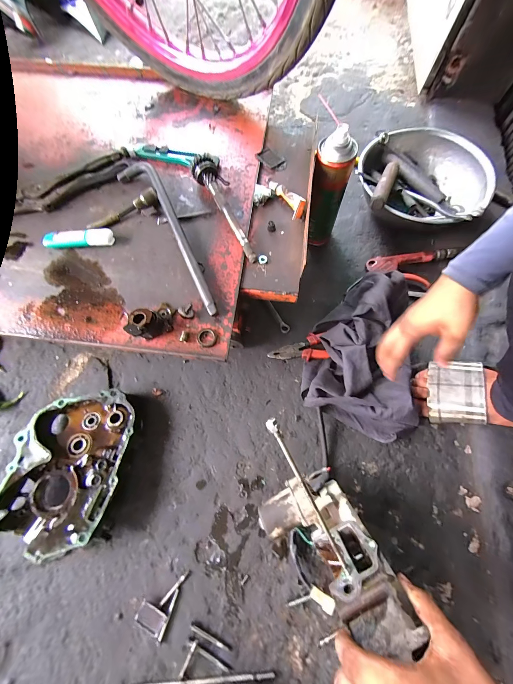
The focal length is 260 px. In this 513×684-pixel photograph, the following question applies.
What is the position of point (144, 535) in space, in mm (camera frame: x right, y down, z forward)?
(-187, 323, 432)

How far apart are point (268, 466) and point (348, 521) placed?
0.156 metres

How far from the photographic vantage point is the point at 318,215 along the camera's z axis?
0.520 m

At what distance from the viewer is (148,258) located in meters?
0.402

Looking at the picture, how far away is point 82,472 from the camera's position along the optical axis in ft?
1.387

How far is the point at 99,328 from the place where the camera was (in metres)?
0.366

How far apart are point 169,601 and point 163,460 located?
0.656ft

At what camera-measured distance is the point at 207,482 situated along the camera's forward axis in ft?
1.478

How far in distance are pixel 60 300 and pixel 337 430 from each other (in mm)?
496

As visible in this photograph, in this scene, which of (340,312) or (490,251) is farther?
(340,312)

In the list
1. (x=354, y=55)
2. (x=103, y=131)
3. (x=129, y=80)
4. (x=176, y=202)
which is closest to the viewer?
(x=176, y=202)

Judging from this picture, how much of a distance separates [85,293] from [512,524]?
0.735 meters

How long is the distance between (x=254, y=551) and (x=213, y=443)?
17.9cm

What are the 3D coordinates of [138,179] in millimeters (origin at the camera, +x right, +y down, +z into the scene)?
(-206, -285, 453)

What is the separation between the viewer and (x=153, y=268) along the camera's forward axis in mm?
396

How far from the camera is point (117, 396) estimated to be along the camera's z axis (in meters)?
0.465

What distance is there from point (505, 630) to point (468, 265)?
0.512 metres

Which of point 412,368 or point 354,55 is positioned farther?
point 354,55

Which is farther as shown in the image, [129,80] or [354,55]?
[354,55]

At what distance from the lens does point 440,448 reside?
17.84 inches

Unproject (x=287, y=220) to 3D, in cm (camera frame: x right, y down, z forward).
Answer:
(5.0, -19.6, 41.9)

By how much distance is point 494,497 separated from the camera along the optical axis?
1.352 feet

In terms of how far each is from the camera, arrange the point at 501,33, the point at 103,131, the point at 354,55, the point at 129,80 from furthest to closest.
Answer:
1. the point at 354,55
2. the point at 501,33
3. the point at 129,80
4. the point at 103,131
